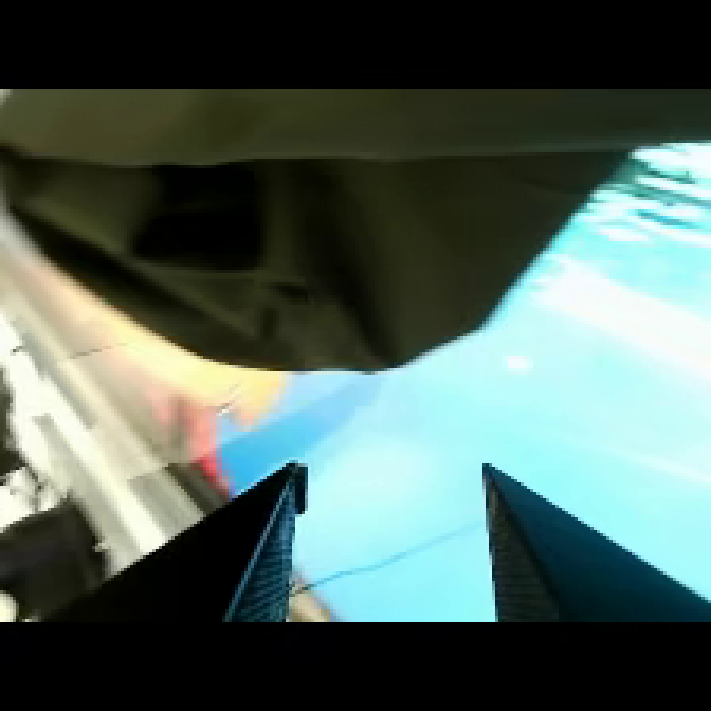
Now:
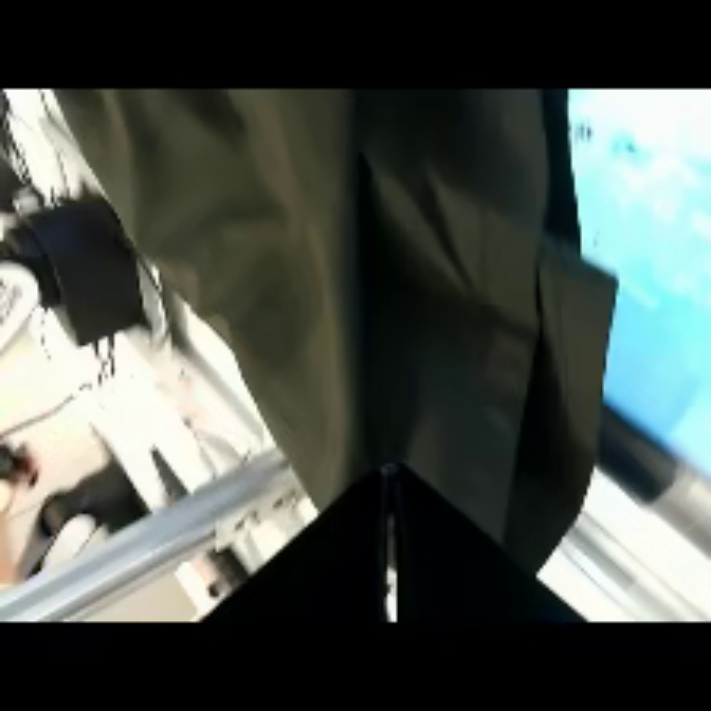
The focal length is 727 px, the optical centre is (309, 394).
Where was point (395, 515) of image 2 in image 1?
on the gripper
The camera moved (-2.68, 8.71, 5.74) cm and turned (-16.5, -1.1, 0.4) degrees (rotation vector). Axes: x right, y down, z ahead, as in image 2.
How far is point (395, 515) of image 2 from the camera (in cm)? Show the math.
Same point in image 1: it moves with the camera, so can't triangulate
Depth by eye ≈ 14.8 cm
